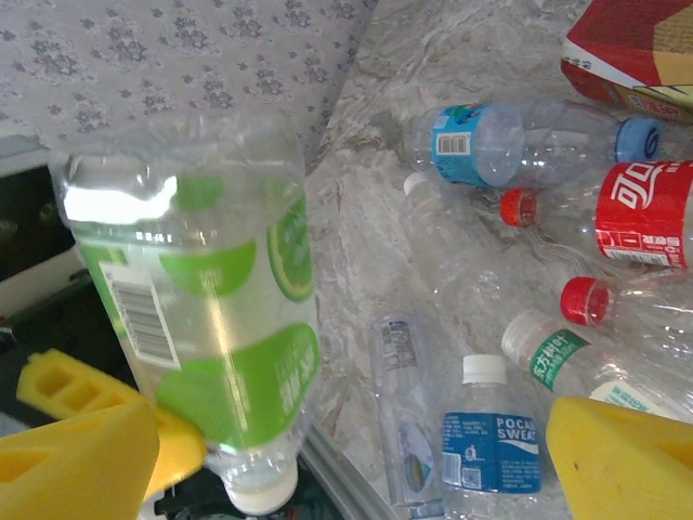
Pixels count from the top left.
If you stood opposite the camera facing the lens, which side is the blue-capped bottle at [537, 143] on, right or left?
Left

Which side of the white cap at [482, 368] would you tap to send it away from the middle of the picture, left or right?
Left

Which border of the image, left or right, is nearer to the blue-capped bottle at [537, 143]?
Right

